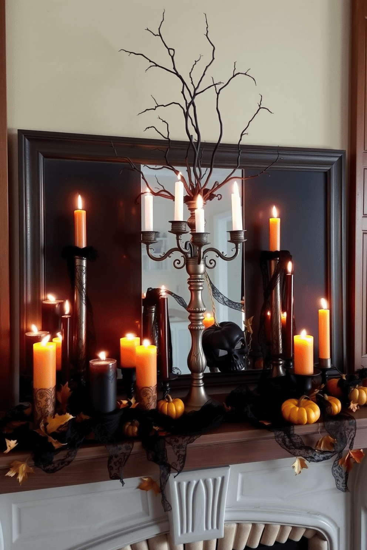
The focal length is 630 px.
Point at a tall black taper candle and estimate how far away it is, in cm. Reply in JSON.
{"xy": [163, 335], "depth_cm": 162.9}
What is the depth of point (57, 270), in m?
1.646
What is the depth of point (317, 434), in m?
1.609
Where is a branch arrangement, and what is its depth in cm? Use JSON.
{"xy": [192, 121], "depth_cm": 165.9}
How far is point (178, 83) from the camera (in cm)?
173.0
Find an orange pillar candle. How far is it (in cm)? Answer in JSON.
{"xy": [44, 379], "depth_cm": 147.1}
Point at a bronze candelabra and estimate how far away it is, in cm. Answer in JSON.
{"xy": [196, 290], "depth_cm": 159.8}
